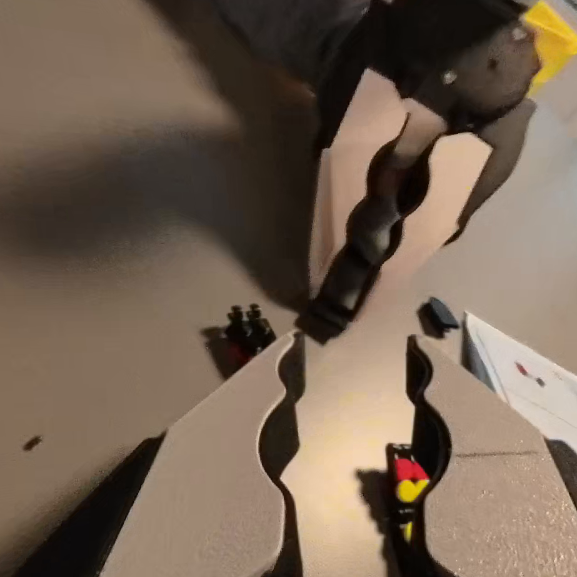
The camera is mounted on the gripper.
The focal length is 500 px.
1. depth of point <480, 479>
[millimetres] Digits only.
77
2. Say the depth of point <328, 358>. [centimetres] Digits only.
21.6
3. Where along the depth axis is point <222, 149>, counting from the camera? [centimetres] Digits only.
28.7
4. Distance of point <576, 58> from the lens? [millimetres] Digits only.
2726
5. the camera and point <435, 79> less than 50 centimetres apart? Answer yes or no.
yes
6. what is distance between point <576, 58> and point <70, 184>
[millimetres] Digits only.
3193
